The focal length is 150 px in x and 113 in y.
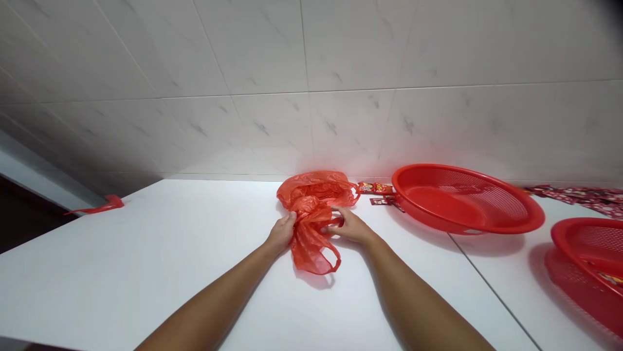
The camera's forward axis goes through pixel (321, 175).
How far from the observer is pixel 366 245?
0.35 metres

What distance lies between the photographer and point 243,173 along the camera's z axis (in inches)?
28.94

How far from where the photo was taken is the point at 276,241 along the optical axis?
0.37 metres

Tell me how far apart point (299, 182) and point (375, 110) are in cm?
39.5

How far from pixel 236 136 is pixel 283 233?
1.640 ft

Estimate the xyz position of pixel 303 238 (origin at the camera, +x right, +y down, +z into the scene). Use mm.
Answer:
(-42, 198, 362)

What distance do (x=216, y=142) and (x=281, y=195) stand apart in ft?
1.38

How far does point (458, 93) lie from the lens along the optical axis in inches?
16.60

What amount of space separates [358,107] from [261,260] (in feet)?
1.96

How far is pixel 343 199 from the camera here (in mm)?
578

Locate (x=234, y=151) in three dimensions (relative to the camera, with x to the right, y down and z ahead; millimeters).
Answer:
(-366, -132, 646)

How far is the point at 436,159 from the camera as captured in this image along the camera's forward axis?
1.924 feet

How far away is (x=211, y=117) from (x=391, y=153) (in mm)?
685

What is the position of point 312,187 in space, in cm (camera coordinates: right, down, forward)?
(-3.3, 6.1, 60.0)

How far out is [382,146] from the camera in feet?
1.85

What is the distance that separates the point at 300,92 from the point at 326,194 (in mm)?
460

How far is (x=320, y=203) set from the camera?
39.7 cm

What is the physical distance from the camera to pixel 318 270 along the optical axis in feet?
1.00
